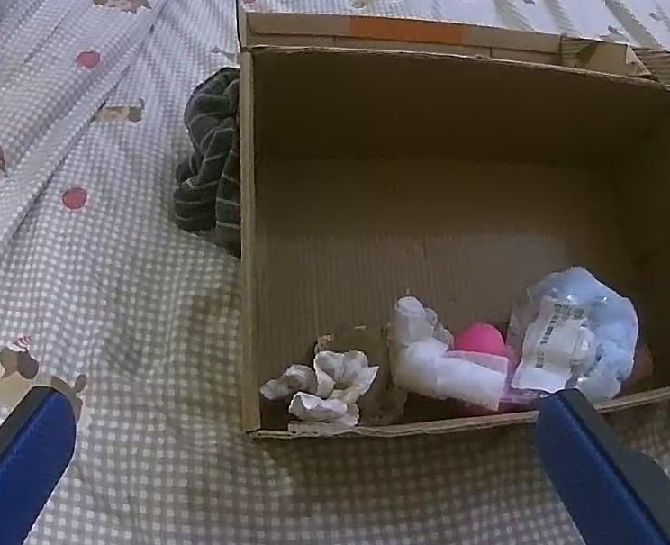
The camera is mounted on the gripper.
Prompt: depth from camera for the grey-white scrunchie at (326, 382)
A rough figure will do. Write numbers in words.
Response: eleven inches

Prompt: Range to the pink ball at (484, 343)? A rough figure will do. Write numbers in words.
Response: twelve inches

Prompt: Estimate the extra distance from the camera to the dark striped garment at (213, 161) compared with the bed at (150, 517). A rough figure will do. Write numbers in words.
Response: five inches

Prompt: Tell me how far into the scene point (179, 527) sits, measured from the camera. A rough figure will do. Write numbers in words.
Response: nine inches

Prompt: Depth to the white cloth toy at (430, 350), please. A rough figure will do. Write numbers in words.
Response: eleven inches

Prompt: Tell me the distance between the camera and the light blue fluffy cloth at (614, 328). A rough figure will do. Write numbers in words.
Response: eleven inches

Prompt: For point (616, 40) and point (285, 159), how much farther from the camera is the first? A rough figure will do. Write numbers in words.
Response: twelve inches

